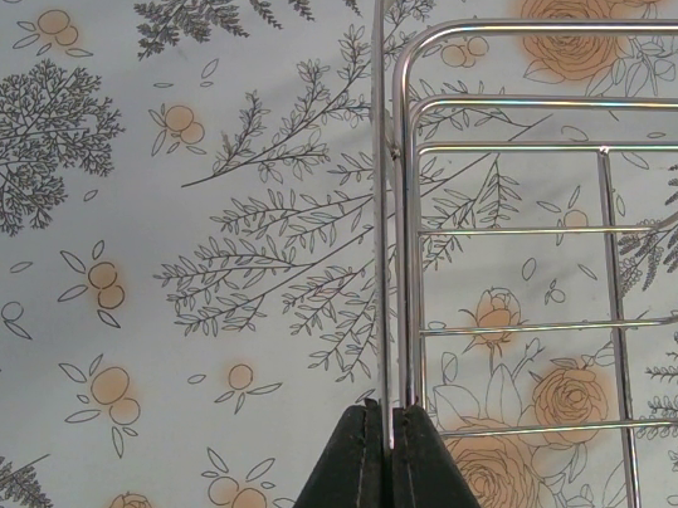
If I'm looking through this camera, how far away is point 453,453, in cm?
18.5 cm.
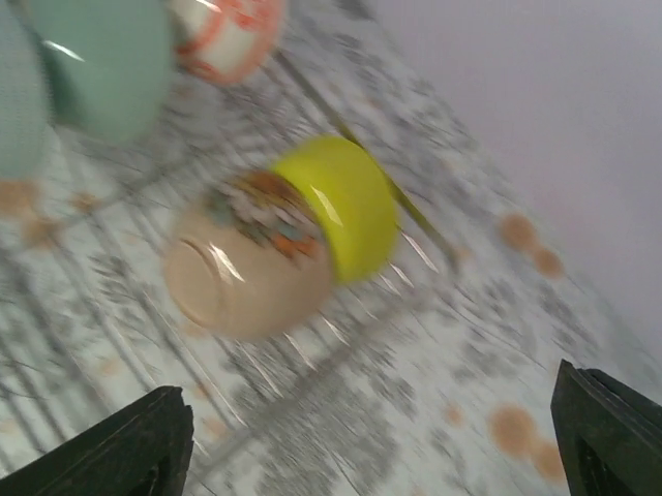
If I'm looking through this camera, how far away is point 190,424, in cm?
9.9 cm.
